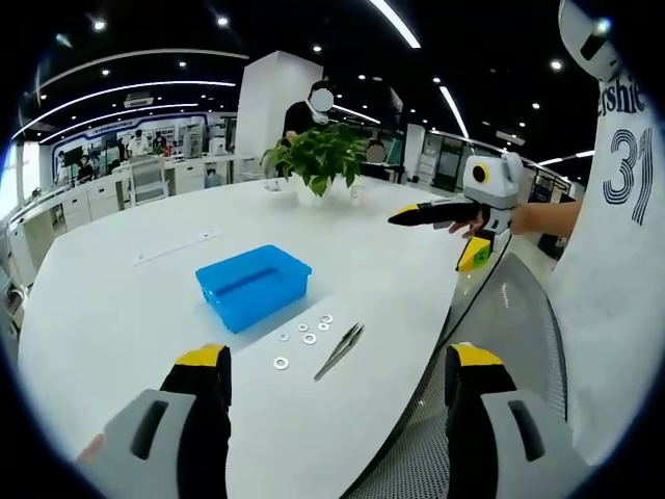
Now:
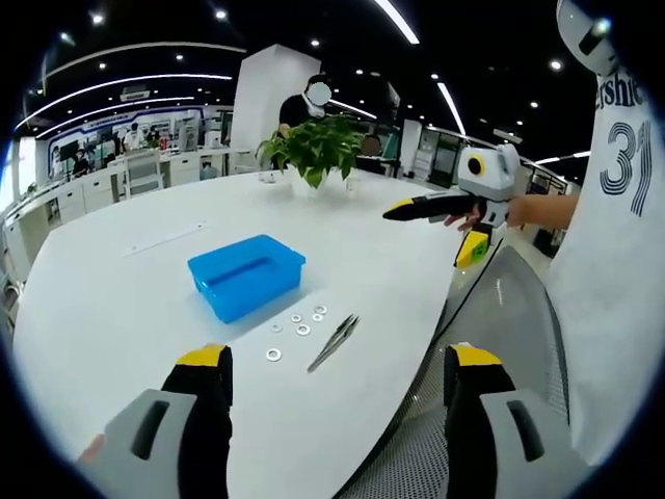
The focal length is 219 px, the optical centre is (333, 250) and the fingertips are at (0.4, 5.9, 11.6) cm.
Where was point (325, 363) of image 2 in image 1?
[331, 372]
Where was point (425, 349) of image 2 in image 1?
[429, 356]
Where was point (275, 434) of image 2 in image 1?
[281, 439]
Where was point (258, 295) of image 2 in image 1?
[265, 305]
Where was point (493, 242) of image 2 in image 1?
[495, 249]
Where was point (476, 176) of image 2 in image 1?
[480, 183]
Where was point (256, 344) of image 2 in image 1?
[263, 353]
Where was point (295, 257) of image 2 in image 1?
[301, 267]
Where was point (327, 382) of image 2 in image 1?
[333, 389]
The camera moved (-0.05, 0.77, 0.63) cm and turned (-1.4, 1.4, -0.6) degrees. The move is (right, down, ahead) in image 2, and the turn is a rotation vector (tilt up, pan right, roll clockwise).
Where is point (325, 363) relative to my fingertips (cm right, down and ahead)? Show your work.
Match in image 1: (331, 372)
Lens distortion: too large to triangulate
Estimated depth ≈ 24.7 cm
Right of the camera ≈ -1.0 cm
Down from the camera ≈ 14.2 cm
From the fingertips = (right, down, depth) - fingertips = (-1.0, 14.2, 24.7) - (0.4, 5.9, 11.6) = (-1.4, 8.3, 13.1) cm
Between the fingers? no
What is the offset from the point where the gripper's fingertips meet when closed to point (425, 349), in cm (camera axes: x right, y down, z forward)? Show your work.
Match in image 1: (429, 356)
Lens distortion: too large to triangulate
Estimated depth ≈ 27.7 cm
Right of the camera ≈ 13.5 cm
Down from the camera ≈ 14.6 cm
From the fingertips = (right, down, depth) - fingertips = (13.5, 14.6, 27.7) - (0.4, 5.9, 11.6) = (13.1, 8.7, 16.1) cm
Between the fingers? no
